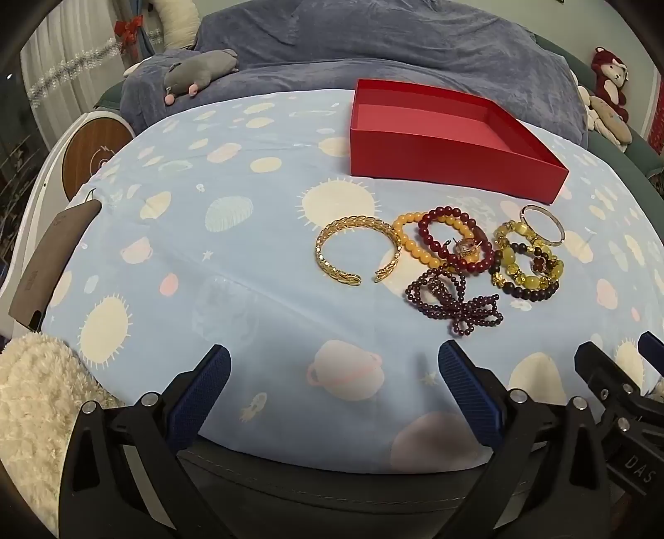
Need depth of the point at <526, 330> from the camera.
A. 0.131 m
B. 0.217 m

A. 0.131 m

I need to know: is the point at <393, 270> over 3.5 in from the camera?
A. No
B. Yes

B. Yes

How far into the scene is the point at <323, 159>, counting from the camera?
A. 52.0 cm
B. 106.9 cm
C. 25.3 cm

C. 25.3 cm

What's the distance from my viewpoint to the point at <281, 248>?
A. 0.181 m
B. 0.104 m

A. 0.181 m

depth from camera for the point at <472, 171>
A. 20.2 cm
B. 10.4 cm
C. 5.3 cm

A. 20.2 cm

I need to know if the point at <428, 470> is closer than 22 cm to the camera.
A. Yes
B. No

A. Yes

